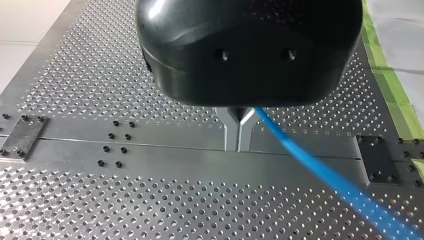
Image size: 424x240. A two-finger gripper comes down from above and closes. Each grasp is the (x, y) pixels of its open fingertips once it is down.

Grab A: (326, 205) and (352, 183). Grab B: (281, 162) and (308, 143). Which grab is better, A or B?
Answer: B

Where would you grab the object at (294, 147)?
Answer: [[294, 167], [317, 152]]

